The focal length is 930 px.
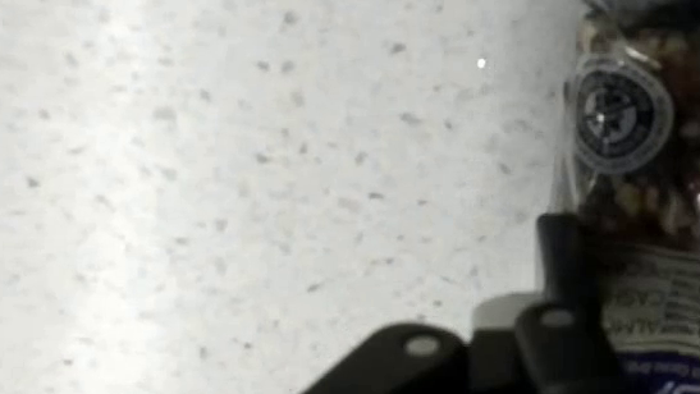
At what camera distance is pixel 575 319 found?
0.396 ft

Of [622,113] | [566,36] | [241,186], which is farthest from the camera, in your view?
[241,186]

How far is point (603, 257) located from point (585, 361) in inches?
1.76

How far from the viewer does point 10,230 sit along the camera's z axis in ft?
0.655

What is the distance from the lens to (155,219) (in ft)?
0.639

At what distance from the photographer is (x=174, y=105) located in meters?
0.182

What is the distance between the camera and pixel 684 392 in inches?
6.05

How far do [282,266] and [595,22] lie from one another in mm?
86

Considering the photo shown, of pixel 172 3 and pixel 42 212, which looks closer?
pixel 172 3

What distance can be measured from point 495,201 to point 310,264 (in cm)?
4.1

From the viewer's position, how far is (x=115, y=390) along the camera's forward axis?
21.8 cm

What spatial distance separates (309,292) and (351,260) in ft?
0.040

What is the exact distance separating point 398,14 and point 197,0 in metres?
0.036

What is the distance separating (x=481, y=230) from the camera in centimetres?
18.8

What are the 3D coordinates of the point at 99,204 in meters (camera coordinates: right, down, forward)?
(-0.049, 0.001, 0.194)

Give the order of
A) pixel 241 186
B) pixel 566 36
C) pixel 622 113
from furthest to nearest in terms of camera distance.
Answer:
pixel 241 186 > pixel 566 36 > pixel 622 113

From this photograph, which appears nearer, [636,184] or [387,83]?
[636,184]

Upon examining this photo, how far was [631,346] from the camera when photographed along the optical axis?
0.153 m

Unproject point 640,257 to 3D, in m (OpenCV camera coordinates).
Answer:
(0.048, 0.010, 0.149)

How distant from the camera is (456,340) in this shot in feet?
0.398

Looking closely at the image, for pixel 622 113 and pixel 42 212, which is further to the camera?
pixel 42 212

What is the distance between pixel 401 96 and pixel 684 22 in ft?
0.185

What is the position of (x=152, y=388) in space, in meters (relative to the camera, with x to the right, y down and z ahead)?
(-0.043, 0.042, 0.216)
